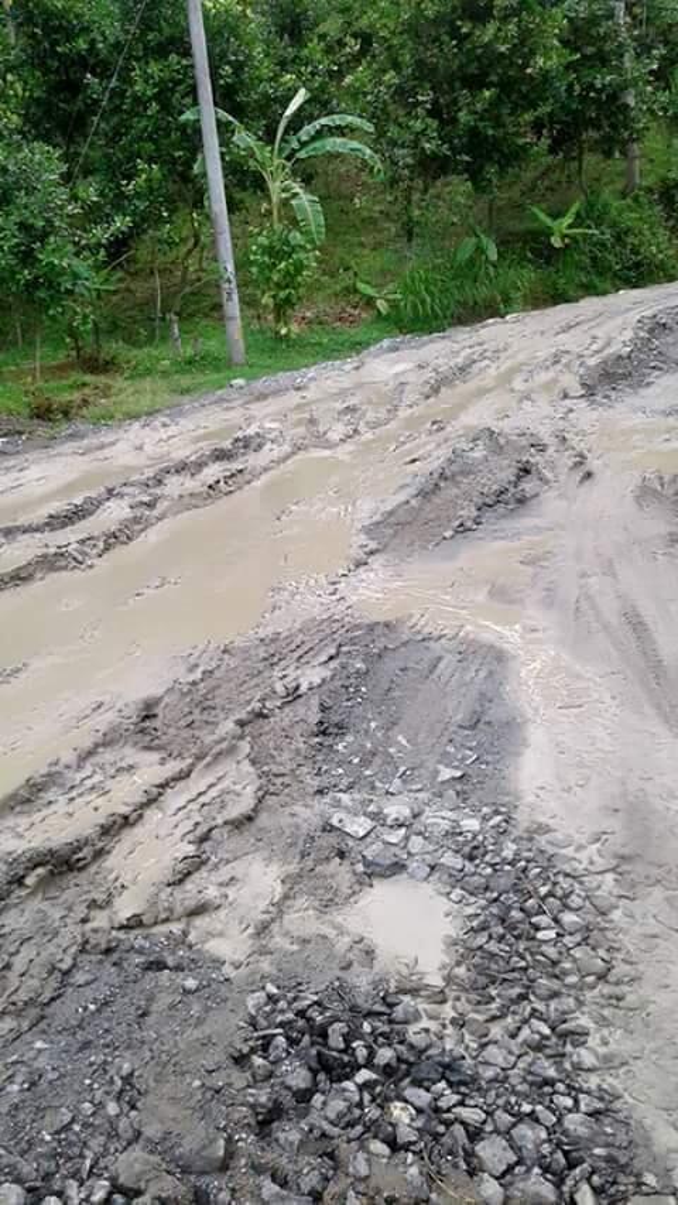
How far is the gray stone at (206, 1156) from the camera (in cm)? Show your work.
Edge pixels: (178, 1154), (229, 1154)
Actual size ≈ 13.7 cm
Size in the image = 229 − 178 = 51 px
Focal length ≈ 980 px
Depth = focal length × actual size / size in the image = 980 × 13.7 / 51 = 263.3 cm
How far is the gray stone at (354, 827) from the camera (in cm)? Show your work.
Edge pixels: (333, 813), (369, 833)
Actual size ≈ 16.7 cm
Size in the image = √((369 − 333)² + (833 − 813)²) = 41 px
Depth = focal length × actual size / size in the image = 980 × 16.7 / 41 = 399.2 cm
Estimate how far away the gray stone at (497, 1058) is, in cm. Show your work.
Edge pixels: (481, 1051), (515, 1064)
Actual size ≈ 10.8 cm
Size in the image = √((515 − 481)² + (1064 − 1051)²) = 36 px
Depth = focal length × actual size / size in the image = 980 × 10.8 / 36 = 294.0 cm
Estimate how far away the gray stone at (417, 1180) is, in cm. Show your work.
Edge pixels: (414, 1162), (421, 1204)
Actual size ≈ 11.4 cm
Size in the image = √((421 − 414)² + (1204 − 1162)²) = 43 px
Depth = focal length × actual size / size in the image = 980 × 11.4 / 43 = 259.8 cm
